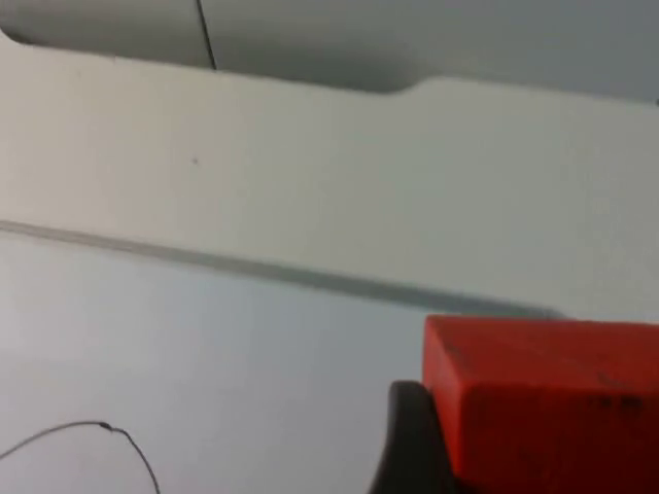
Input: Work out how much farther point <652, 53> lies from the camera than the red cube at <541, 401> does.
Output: 16.4in.
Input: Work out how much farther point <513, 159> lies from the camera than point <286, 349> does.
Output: 3.3in.
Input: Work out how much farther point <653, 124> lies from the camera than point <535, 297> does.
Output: 3.0in.
